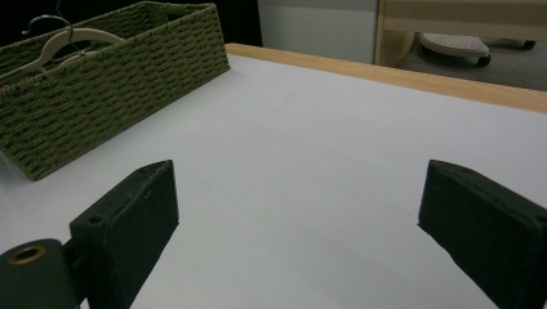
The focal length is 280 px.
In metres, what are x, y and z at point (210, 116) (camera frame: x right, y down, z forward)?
(-0.096, -0.059, 0.437)

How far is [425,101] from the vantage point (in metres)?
0.384

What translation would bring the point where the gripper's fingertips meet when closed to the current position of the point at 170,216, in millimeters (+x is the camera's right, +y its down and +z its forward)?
(-41, 14, -23)

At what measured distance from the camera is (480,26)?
1.158 meters

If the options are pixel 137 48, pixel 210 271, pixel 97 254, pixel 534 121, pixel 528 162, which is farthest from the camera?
pixel 137 48

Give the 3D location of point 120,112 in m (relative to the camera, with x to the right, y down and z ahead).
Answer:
(-0.233, -0.064, 0.428)

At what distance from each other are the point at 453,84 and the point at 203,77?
42.3 centimetres

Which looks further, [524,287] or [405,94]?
[405,94]

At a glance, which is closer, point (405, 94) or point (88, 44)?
point (405, 94)

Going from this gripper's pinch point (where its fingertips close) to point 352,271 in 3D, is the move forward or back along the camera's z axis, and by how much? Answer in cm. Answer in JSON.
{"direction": "forward", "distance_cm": 11.0}

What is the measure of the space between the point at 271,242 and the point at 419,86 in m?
0.363

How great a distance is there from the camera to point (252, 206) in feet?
0.947

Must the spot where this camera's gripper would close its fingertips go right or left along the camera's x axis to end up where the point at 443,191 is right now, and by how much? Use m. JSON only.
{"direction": "right", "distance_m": 0.043}

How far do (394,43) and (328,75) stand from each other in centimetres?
135.4

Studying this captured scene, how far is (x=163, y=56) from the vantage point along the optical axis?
1.476 feet

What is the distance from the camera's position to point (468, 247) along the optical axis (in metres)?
0.078

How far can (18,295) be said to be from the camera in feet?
0.154

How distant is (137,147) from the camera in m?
0.401

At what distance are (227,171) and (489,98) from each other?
385 mm

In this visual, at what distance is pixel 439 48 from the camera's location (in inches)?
64.97

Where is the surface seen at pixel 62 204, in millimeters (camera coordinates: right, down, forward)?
(-253, 60, 334)

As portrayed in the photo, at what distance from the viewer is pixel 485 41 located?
1758 millimetres

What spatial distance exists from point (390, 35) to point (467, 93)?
1267mm

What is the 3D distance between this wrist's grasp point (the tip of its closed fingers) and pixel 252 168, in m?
0.223

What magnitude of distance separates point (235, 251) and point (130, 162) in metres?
0.216

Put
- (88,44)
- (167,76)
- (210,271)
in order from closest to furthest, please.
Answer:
(210,271) → (167,76) → (88,44)

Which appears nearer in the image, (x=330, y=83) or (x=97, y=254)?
(x=97, y=254)
